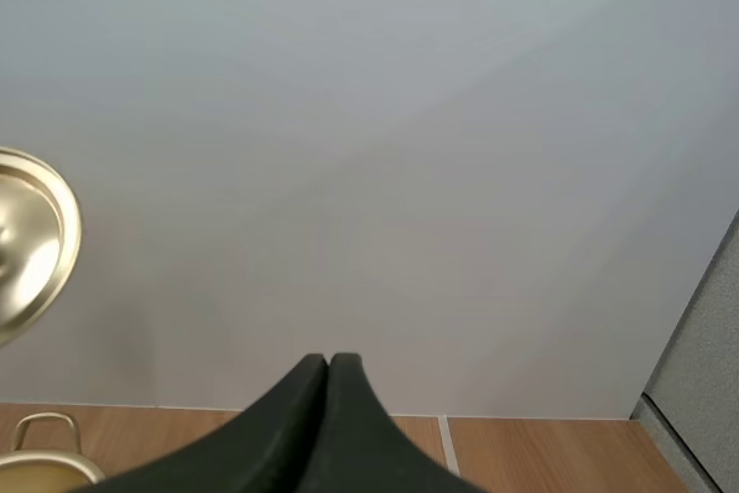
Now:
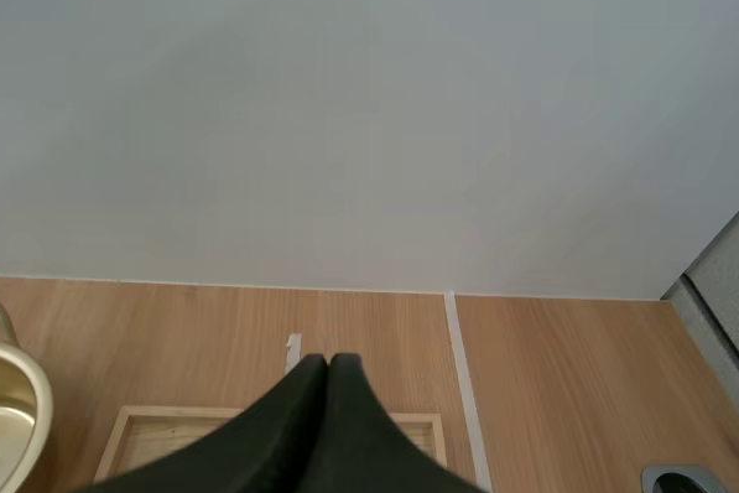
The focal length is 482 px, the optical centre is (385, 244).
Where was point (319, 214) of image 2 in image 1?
[333, 344]
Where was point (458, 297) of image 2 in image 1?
[450, 420]
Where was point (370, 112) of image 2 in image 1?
[374, 263]
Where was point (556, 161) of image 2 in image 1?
[517, 297]
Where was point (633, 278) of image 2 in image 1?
[600, 398]
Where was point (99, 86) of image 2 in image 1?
[180, 247]
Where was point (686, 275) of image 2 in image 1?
[646, 394]
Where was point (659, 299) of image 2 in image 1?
[628, 418]
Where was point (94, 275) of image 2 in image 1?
[136, 402]
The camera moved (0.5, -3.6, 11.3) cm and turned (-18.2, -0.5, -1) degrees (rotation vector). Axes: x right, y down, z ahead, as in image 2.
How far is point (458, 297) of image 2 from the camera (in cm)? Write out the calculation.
In image 1: (450, 420)
Lens distortion: small
Corrected for the turn = (450, 420) rotated by (18.2, 0.5, 1) degrees = (449, 261)
Disparity in y = 261 - 297 = -36 px
Pixels from centre = 261 - 244 = 17 px
Depth = (focal length * move down - pixels from centre * move ahead) / disparity = (482 * (-3.6) - 17 * 11.3) / (-36) = (-1735.2 - 192.1) / (-36) = -1927.3 / (-36) = 53.5 cm
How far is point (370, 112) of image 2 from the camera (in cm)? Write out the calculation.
In image 1: (374, 263)
Lens distortion: small
Corrected for the turn = (374, 263) rotated by (18.2, 0.5, 1) degrees = (379, 106)
Disparity in x = 379 - 370 = 9 px, too small to triangulate
Depth by eye: about 35.8 cm
